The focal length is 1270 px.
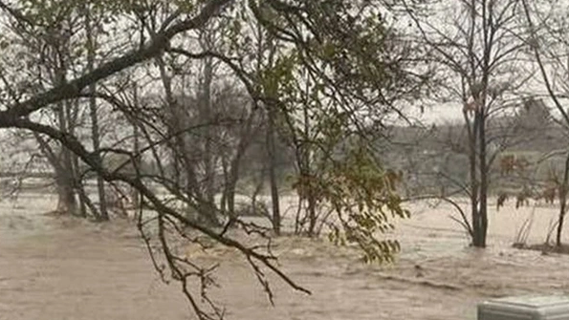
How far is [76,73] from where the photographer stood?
11.2m

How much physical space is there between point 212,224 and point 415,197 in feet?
72.0

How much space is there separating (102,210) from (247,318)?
15983 millimetres

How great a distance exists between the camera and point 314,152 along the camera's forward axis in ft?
29.7

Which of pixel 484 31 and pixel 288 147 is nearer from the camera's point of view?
pixel 288 147

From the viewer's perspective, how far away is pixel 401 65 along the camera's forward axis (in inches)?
378

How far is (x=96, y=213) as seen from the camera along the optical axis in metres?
36.5

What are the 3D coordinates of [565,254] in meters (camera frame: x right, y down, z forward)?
(7.71, 2.60, 34.33)

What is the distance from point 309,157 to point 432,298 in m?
14.9

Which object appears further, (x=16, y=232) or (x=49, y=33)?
(x=16, y=232)

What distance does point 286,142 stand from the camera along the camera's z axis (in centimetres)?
955

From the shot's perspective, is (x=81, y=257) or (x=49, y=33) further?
(x=81, y=257)

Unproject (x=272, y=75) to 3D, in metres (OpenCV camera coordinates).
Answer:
(-0.08, -0.57, 8.66)

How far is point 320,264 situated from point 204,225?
19.2 metres

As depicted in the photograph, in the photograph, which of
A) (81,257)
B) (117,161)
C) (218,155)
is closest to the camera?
(117,161)

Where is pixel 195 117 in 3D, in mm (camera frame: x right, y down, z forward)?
(-1276, -620, 18393)

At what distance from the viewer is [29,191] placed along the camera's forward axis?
38741 mm

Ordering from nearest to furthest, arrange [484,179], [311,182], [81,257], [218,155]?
[311,182], [218,155], [81,257], [484,179]

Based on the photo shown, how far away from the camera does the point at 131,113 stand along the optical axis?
9.51 m

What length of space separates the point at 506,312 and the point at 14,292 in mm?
19978

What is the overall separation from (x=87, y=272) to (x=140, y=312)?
7.46 metres

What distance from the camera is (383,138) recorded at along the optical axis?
9.40 meters

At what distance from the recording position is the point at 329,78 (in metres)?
8.81
